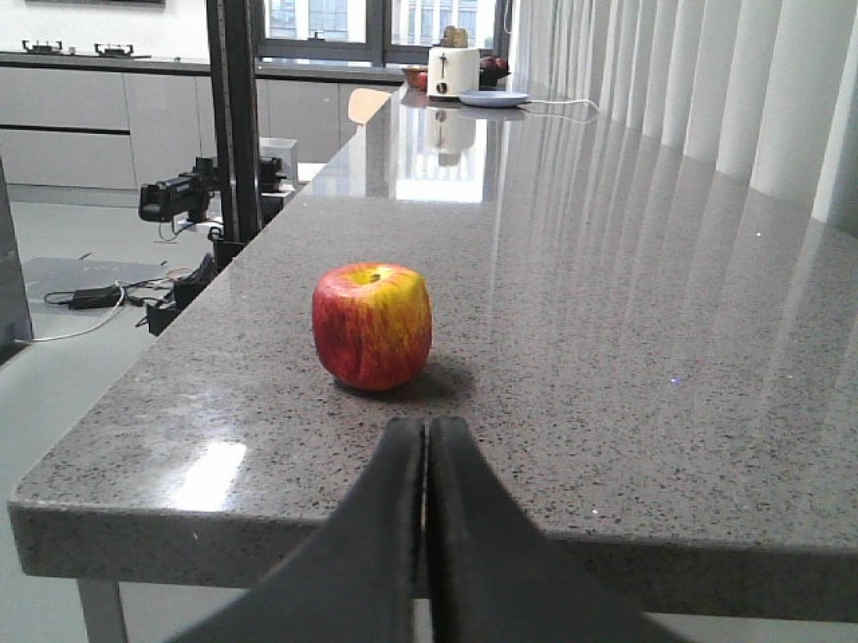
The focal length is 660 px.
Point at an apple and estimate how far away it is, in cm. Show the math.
Position in the image: (370, 307)
Edge pixels: (372, 263), (372, 390)
Size in pixels = 390 - 263 = 127 px
Real size ≈ 7.3 cm
Depth = focal length * real size / size in pixels = 660 * 7.3 / 127 = 37.9 cm
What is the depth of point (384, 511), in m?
0.086
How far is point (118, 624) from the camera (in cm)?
31.2
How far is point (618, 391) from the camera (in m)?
0.391
